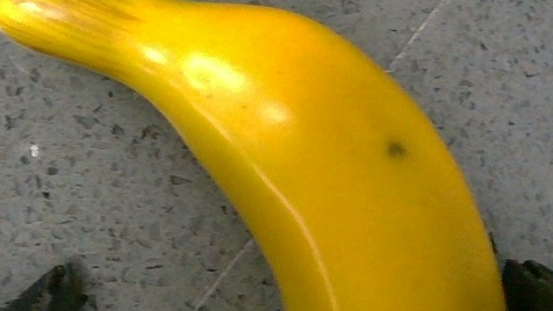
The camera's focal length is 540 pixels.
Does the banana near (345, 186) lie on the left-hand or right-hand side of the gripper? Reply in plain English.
To center on the banana near (345, 186), the arm must translate right.

